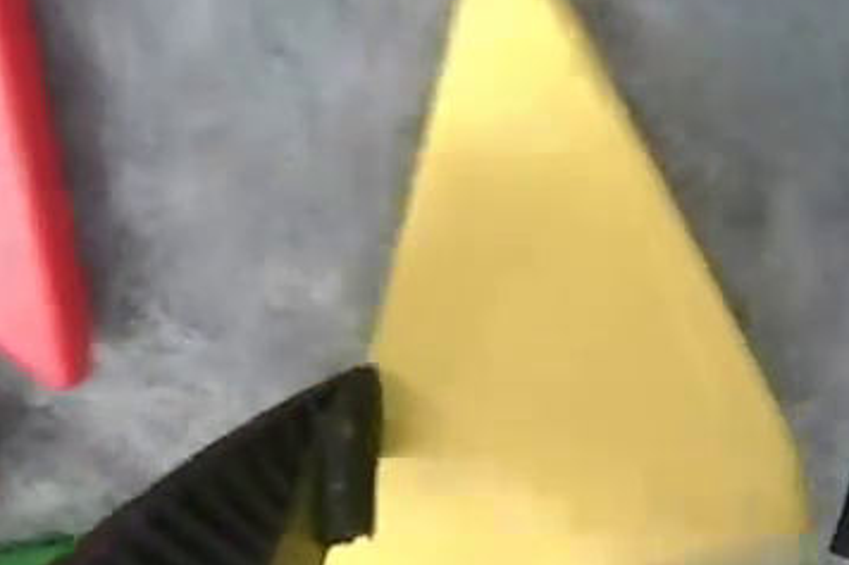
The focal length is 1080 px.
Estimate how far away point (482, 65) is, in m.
0.104
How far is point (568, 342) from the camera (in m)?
0.114
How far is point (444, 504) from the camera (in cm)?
12.4
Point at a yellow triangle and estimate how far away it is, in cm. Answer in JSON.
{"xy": [590, 444], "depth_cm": 11.8}
